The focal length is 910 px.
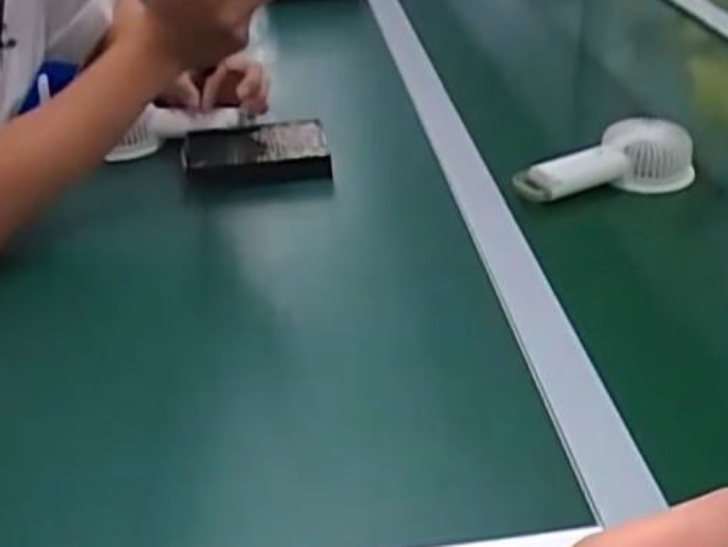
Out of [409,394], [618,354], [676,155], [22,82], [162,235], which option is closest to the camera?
[676,155]

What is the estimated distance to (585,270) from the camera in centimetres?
170.0

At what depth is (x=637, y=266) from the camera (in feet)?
5.58

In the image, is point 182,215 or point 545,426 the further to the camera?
point 545,426

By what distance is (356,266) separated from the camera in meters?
0.88

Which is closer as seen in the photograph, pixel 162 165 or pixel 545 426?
pixel 162 165

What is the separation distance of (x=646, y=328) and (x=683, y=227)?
29.5 centimetres

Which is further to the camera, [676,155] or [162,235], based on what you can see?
[162,235]

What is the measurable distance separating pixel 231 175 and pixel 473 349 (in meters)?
0.31

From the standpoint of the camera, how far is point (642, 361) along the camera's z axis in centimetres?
187.8

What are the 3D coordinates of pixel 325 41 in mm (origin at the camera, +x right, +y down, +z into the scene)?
(-55, -333, 1295)

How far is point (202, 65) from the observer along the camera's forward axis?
32.56 inches

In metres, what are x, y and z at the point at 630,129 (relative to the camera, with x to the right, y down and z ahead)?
(0.235, -0.128, 0.799)

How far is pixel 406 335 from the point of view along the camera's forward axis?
0.93m

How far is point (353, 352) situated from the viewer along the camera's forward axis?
37.03 inches

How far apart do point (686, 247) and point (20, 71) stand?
1163mm

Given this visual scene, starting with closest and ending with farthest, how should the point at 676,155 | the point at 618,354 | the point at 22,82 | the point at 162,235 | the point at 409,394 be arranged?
the point at 676,155 → the point at 162,235 → the point at 409,394 → the point at 22,82 → the point at 618,354

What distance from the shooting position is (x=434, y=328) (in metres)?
0.93

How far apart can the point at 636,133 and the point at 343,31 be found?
58.1 cm

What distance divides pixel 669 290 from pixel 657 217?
0.22 metres

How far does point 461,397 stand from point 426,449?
71 mm

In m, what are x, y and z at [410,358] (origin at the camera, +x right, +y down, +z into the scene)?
(0.048, 0.088, 0.936)

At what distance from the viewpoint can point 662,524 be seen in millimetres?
273
